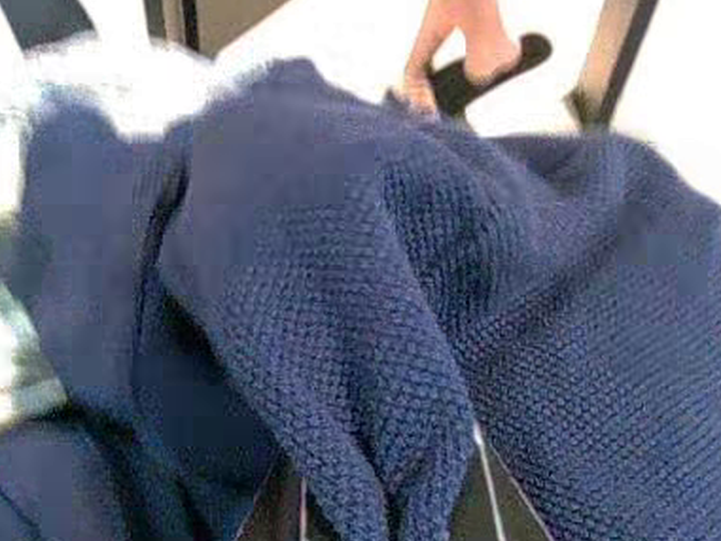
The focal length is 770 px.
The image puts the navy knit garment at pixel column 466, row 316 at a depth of 10.9cm.
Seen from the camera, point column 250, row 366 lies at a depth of 8.2cm.
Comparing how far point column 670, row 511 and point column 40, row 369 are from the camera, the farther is point column 40, row 369.
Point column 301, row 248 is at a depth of 9.1cm.
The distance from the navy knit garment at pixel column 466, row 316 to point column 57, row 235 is 9.1cm.
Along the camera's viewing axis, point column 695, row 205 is 14.5cm out.
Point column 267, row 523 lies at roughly 7.4cm from the camera.
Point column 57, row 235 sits 15.5cm from the camera.
